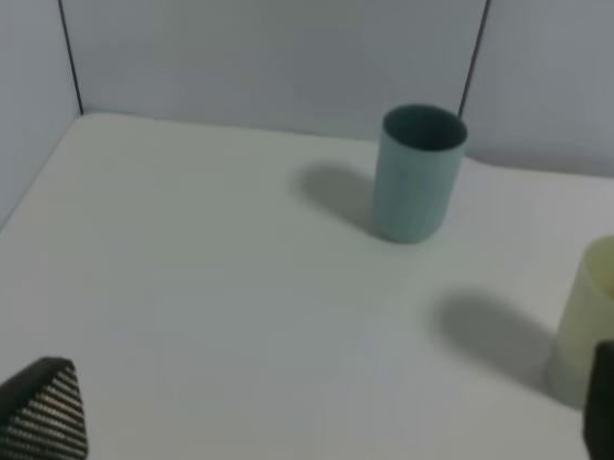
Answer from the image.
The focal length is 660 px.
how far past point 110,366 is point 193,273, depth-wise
Depth difference is 0.081 metres.
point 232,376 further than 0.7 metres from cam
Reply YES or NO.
NO
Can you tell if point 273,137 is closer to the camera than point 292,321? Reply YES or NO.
NO
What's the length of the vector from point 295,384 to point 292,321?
Estimated: 0.059 metres.
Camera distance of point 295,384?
Around 0.435 metres.
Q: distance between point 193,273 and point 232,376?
I'd say 0.110 metres.
